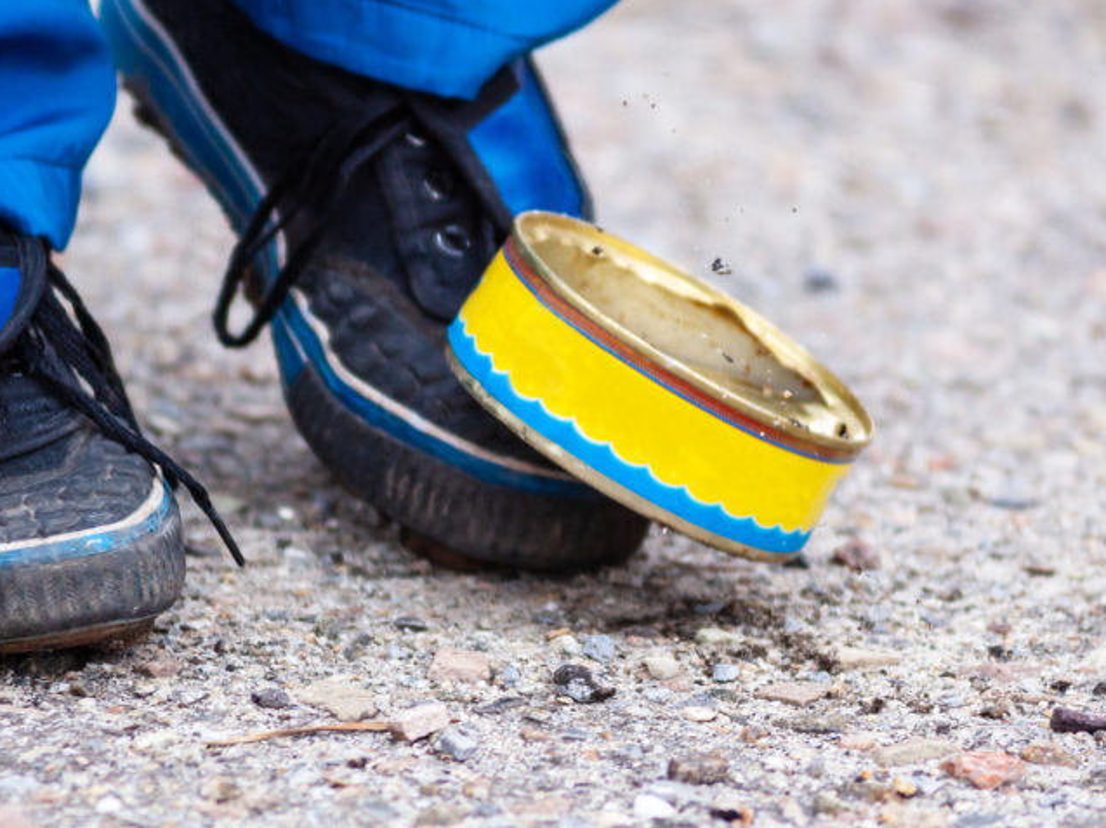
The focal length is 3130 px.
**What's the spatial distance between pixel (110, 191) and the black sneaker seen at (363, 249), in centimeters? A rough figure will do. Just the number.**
30

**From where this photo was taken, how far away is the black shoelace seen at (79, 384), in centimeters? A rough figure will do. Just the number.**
75

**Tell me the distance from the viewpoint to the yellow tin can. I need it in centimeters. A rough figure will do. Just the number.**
74

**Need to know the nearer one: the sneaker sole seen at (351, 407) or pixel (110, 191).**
sneaker sole seen at (351, 407)

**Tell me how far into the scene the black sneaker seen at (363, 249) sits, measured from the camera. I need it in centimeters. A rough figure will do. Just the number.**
81

